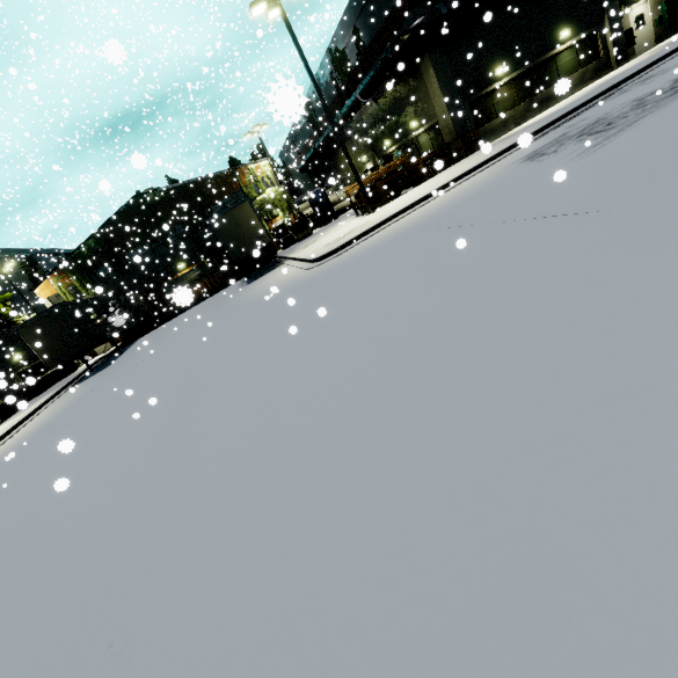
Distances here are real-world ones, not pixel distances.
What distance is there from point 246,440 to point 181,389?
14.9 feet

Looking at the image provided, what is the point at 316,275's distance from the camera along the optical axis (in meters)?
13.0

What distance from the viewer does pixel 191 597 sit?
9.02ft

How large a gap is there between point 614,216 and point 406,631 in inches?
224

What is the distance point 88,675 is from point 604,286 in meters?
5.48

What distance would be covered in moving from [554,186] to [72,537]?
408 inches

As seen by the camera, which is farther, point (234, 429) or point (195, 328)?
point (195, 328)

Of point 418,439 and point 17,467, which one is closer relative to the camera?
point 418,439

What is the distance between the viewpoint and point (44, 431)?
1264 centimetres

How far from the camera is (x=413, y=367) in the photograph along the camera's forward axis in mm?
4207

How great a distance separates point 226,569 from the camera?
111 inches

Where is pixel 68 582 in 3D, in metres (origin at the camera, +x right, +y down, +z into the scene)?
(-2.84, 2.56, 3.73)

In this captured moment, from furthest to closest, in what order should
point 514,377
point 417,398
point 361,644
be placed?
point 417,398, point 514,377, point 361,644

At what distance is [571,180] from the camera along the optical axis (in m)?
7.73

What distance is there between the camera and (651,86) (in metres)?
12.9

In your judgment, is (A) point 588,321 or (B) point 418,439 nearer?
(B) point 418,439

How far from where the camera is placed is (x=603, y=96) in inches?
632

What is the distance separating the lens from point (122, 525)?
424 cm

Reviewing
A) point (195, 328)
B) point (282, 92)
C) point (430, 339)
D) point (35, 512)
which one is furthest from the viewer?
point (195, 328)

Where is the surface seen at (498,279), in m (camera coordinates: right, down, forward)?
(2.18, -0.80, 5.16)

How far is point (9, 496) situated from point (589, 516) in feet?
34.3

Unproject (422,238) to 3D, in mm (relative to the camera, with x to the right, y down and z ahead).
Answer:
(2173, -2623, 9879)

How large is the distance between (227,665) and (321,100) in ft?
66.2
